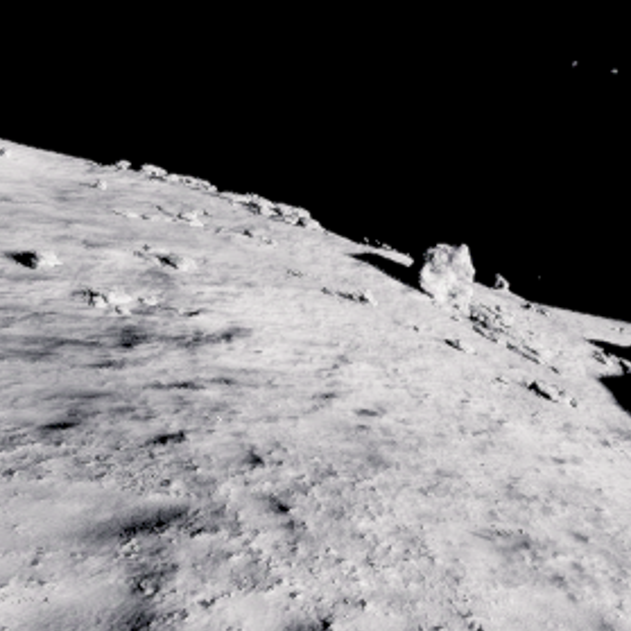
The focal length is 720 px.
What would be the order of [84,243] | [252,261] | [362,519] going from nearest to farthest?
[362,519], [84,243], [252,261]

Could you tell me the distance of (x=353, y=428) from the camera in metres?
11.8

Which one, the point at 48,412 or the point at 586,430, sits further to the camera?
the point at 586,430

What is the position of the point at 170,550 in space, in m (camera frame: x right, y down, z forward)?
(-1.11, 1.82, 5.95)

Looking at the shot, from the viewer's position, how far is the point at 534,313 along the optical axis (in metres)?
44.4

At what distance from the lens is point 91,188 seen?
130 ft

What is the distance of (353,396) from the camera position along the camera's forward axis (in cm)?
1473

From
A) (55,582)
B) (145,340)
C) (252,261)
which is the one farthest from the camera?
(252,261)

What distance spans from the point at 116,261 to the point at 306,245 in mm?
16482

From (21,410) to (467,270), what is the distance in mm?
31017

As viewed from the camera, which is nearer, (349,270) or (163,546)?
(163,546)

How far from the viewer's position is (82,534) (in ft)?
19.4

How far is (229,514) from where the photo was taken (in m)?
6.89

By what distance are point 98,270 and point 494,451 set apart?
13.2 m

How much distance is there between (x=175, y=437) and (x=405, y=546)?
3.14 metres

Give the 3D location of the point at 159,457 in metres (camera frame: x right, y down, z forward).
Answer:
(-1.63, 1.49, 8.03)

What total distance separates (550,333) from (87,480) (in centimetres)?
3582

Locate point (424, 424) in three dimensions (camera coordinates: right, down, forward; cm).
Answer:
(211, 203, 1388)

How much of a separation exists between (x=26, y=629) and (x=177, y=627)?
90cm

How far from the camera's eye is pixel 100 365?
1235 centimetres

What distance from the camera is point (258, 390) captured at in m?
13.1

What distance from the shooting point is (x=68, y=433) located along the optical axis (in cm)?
830

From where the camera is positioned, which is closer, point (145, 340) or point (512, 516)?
point (512, 516)
